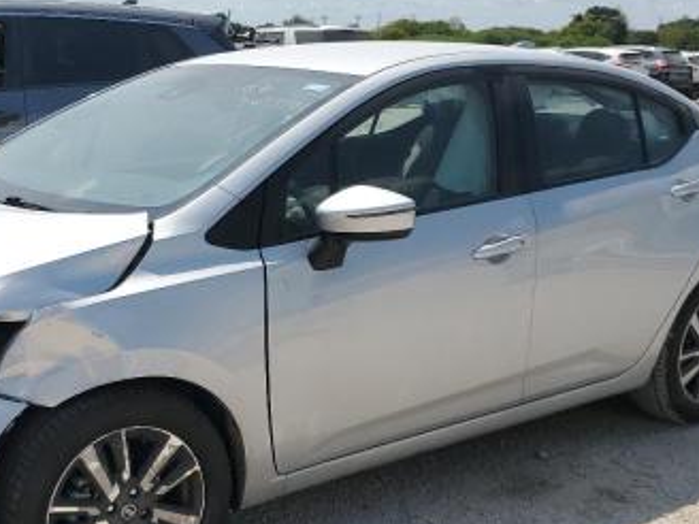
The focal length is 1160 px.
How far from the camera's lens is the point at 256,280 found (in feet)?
11.1

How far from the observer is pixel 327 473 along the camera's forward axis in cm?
370

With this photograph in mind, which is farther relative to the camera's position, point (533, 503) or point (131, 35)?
point (131, 35)

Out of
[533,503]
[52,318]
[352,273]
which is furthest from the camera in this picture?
[533,503]

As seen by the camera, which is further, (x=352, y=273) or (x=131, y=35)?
(x=131, y=35)

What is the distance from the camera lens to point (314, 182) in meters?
3.63

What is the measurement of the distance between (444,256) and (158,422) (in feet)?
3.85

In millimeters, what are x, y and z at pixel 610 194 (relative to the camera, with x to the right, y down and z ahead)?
(969, -246, 4462)

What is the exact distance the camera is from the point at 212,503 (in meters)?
3.35

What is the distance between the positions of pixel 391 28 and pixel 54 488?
128ft

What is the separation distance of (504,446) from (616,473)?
0.47 m

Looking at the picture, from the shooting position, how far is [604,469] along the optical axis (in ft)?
15.1

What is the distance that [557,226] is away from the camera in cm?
422

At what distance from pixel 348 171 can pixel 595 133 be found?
50.0 inches

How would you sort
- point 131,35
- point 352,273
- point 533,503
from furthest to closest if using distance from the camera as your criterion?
point 131,35 → point 533,503 → point 352,273

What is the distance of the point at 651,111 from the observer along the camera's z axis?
485 cm

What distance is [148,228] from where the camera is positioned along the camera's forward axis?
3.31 m

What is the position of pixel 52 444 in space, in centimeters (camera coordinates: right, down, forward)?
(-78, 48, 297)

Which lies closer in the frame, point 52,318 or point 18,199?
point 52,318

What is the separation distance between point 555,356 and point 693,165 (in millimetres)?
1125

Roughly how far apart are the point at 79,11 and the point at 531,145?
14.1ft

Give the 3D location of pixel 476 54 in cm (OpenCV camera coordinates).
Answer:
(45, -74, 429)

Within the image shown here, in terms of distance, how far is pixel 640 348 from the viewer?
185 inches
